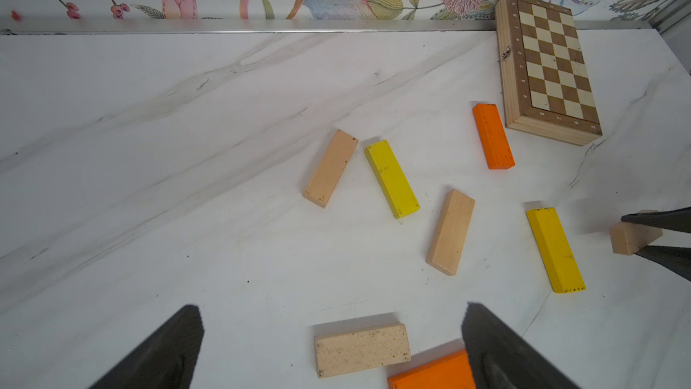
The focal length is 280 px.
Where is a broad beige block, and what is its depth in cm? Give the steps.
Location: (448, 244)
Edge pixels: (440, 270), (464, 194)
Size in the image = sqrt((464 - 440)**2 + (270 - 194)**2) = 80 px
Physical size ~ 8.9 cm
Distance from the camera = focal length * physical size / size in the image = 280 * 8.9 / 80 = 31.1 cm
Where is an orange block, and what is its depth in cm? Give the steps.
Location: (499, 157)
Edge pixels: (484, 104), (502, 169)
Size in the image = sqrt((502 - 484)**2 + (169 - 104)**2) = 67 px
Physical size ~ 8.9 cm
Distance from the camera = focal length * physical size / size in the image = 280 * 8.9 / 67 = 37.2 cm
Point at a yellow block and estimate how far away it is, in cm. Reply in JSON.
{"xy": [562, 267], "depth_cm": 30.9}
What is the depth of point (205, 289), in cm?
26.7
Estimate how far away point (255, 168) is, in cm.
31.9
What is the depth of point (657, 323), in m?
0.317
